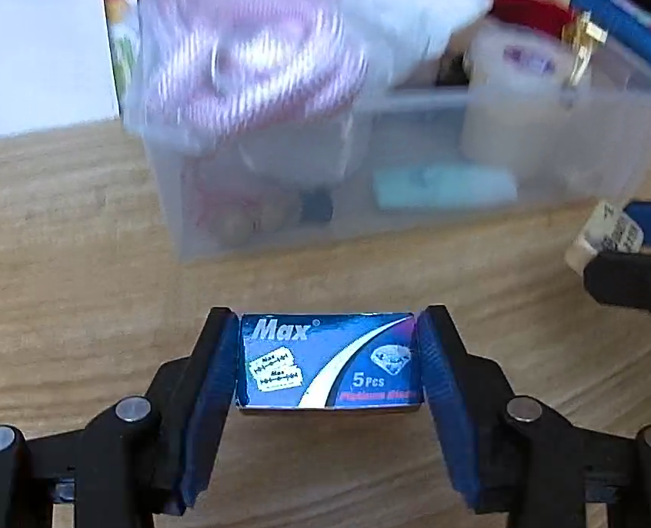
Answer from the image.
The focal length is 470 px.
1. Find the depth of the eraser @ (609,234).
14.9 cm.
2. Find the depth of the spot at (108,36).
23.3 cm.
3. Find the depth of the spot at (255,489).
13.8 cm.
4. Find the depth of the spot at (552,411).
7.8 cm.
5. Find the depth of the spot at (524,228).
22.3 cm.
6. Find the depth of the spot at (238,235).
18.8 cm.
